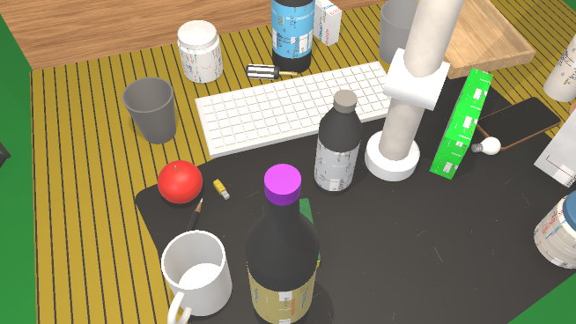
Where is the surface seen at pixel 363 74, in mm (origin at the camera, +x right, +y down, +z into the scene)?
(143, -165, 860)

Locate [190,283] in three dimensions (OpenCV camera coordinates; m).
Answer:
(-0.130, 0.164, 0.630)

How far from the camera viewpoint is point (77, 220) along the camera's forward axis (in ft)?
2.262

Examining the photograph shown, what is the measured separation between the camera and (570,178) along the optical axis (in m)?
0.717

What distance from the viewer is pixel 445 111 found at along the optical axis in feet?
2.711

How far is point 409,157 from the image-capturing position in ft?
2.364

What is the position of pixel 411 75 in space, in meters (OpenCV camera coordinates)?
(0.158, -0.110, 0.578)

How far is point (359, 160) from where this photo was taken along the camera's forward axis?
2.489ft

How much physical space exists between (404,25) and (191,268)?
0.608 metres

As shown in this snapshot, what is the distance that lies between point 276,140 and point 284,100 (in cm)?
8.5

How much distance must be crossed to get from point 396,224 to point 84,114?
0.560 metres

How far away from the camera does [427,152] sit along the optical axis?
0.770m

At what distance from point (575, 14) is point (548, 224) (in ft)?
2.057

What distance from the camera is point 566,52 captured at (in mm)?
791

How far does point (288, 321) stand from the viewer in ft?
1.825

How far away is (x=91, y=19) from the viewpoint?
35.08 inches
